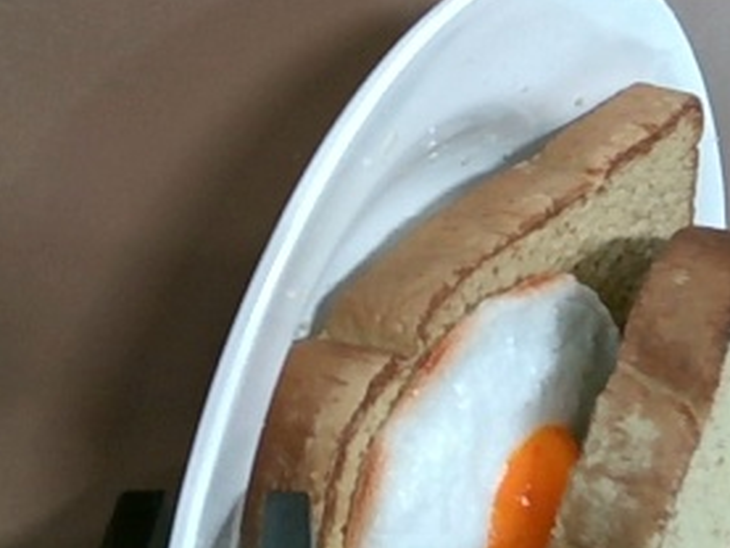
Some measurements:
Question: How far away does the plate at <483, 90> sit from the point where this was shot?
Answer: 8.0 inches

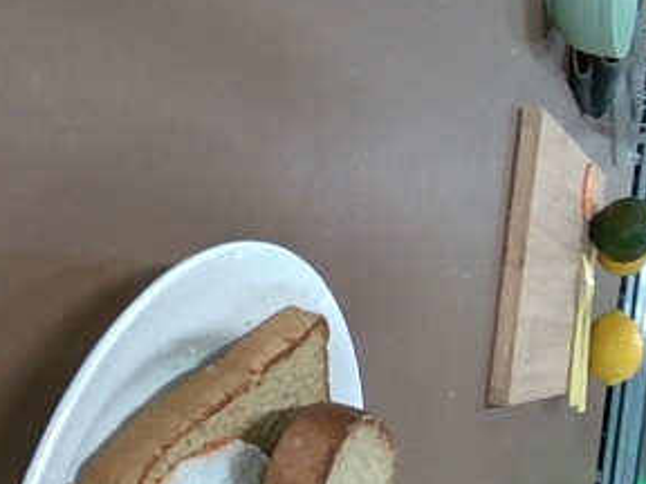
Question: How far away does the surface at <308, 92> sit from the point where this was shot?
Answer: 15.3 inches

